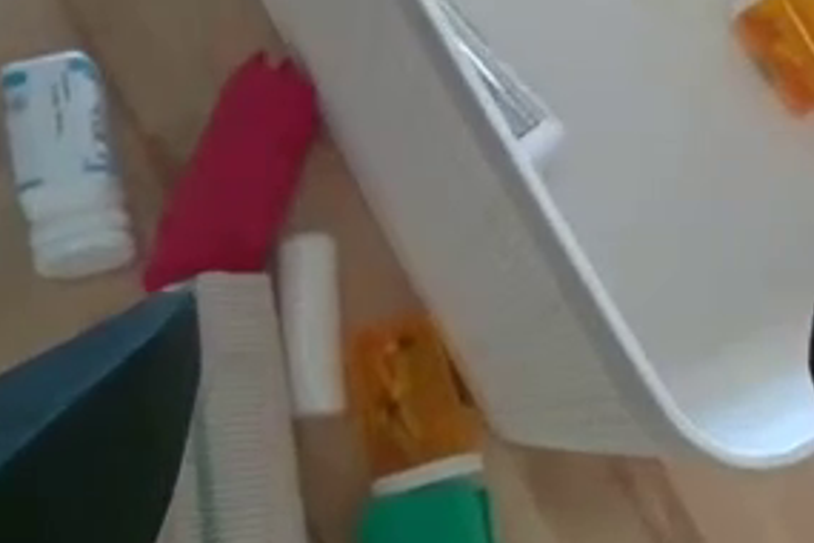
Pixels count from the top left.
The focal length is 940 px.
From one end to the other, the white bottle at column 69, row 192 is roughly 88 millimetres.
The white bottle at column 69, row 192 appears at a camera distance of 366 millimetres.
For the white bottle at column 69, row 192, the width is 35 millimetres.
